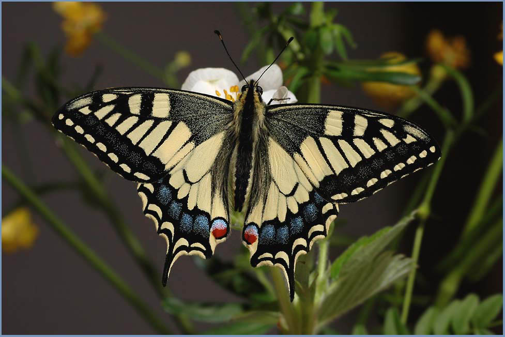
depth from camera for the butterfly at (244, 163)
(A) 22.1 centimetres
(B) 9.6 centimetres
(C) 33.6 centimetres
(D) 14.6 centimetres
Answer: (D)
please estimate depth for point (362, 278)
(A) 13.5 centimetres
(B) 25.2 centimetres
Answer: (A)
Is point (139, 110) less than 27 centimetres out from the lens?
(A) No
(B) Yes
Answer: (B)
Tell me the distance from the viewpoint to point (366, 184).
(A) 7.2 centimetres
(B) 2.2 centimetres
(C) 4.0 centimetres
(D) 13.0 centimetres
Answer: (D)
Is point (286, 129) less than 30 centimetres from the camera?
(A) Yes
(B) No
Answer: (A)
